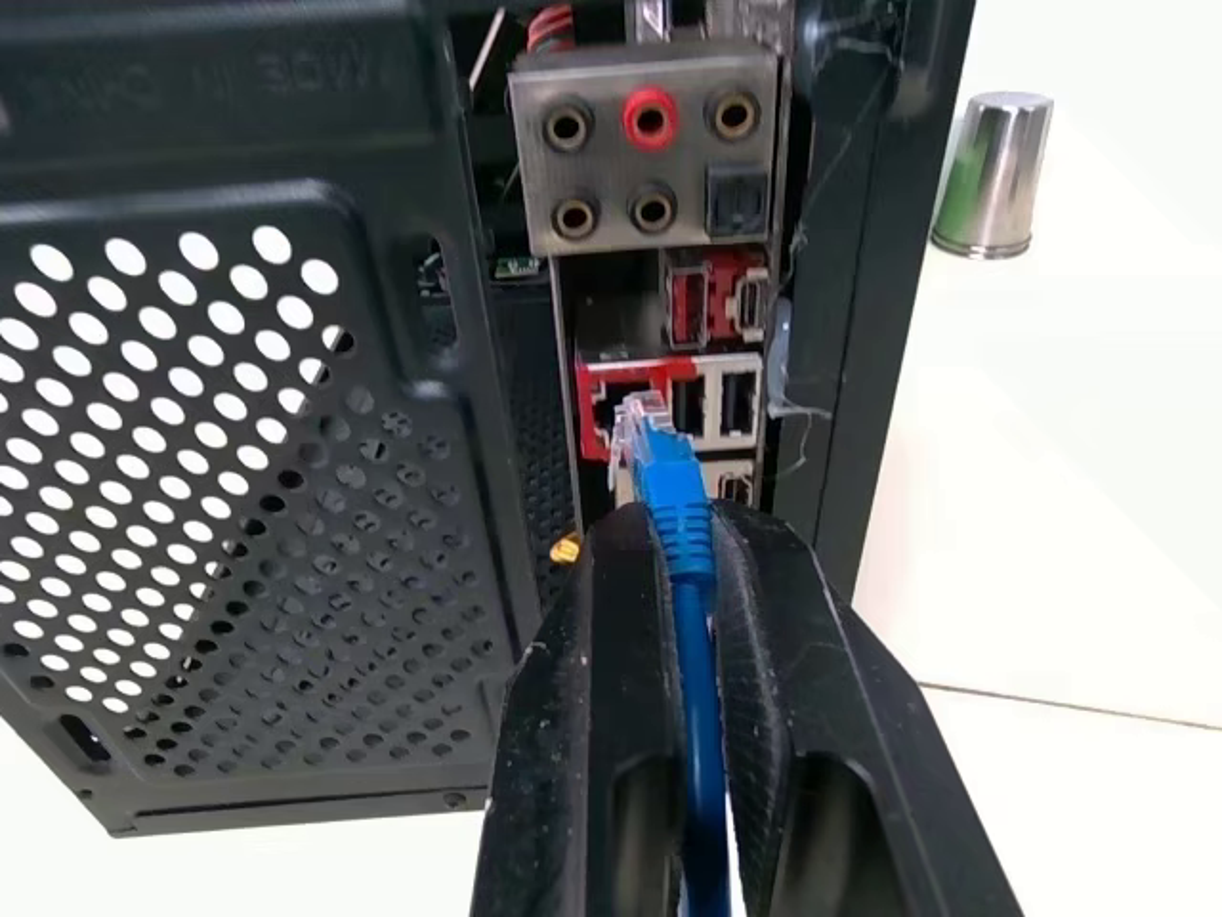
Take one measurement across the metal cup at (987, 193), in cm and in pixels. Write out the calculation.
Actual size ≈ 9.3 cm
Opposite edges: (977, 259), (1004, 93)
Size in pixels = √((1004 − 977)² + (259 − 93)²) = 168 px
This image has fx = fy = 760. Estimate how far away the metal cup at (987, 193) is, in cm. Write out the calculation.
Depth = focal length × actual size / size in pixels = 760 × 9.3 / 168 = 42.1 cm
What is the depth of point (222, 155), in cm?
10.1
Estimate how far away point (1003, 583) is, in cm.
25.4
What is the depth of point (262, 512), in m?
0.14
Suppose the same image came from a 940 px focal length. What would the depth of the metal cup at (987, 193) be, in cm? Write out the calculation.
Depth = focal length × actual size / size in pixels = 940 × 9.3 / 168 = 52.0 cm
